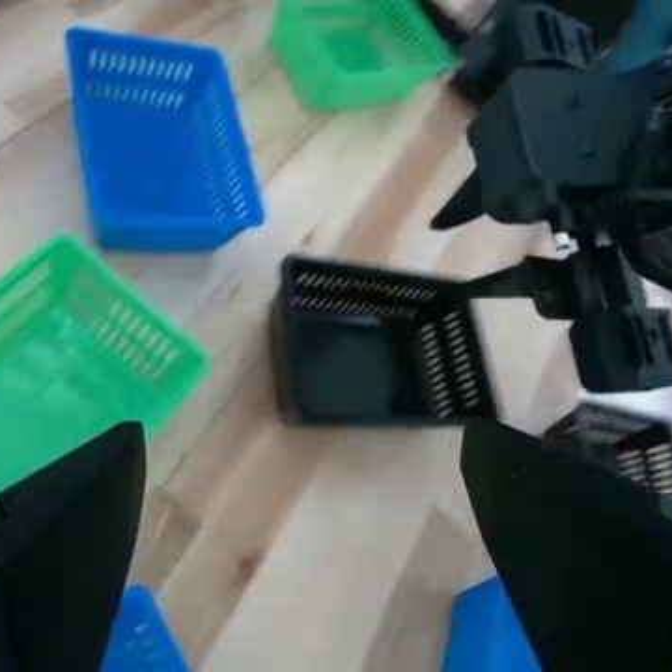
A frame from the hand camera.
What left-right shift would put the TCP in line with the blue basket at x=165, y=159? No need to be exact. Use a full sentence.
Answer:
For the fingers to line up with the blue basket at x=165, y=159, the hand should shift 8cm to the left.
On the wrist camera, does the arm need to shift up or down to be pointed dead at the blue basket at x=165, y=159? Use a full sentence.
Answer:
To be aimed dead at the blue basket at x=165, y=159, I should move in my camera view up.
Want to know: the green basket at x=58, y=361 or the black basket at x=378, y=348, nearer the gripper tips? Use a full sentence.
Answer:
Measured against the green basket at x=58, y=361 and the black basket at x=378, y=348, the gripper tips sit closer to the green basket.
gripper pushed 60cm where it points... still short of the blue basket at x=165, y=159? (yes/no)
Answer:
No
